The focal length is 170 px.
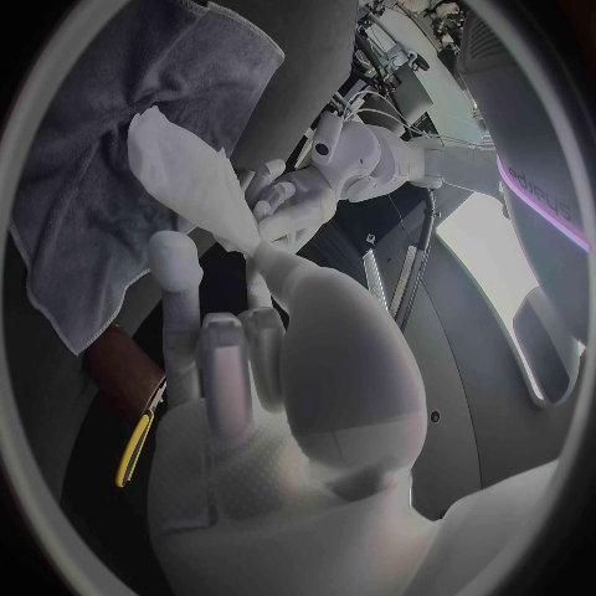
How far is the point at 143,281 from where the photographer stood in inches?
8.48

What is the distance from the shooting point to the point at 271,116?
26.3 cm

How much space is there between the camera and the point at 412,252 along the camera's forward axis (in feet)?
2.212

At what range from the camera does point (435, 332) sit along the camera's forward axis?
1380 mm

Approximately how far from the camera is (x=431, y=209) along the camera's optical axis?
0.568 meters

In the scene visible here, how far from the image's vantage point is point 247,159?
0.327 m

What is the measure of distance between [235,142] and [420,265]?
77.5 cm

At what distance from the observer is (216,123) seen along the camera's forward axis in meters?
0.158

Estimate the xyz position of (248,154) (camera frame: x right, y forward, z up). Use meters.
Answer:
(-0.099, 0.313, 0.255)

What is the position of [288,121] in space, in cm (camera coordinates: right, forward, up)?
(-1.3, 34.6, 37.1)

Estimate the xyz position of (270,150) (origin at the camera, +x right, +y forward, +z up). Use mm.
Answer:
(-66, 399, 330)

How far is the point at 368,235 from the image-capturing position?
10.142 feet

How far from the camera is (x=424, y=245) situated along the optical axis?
609 mm
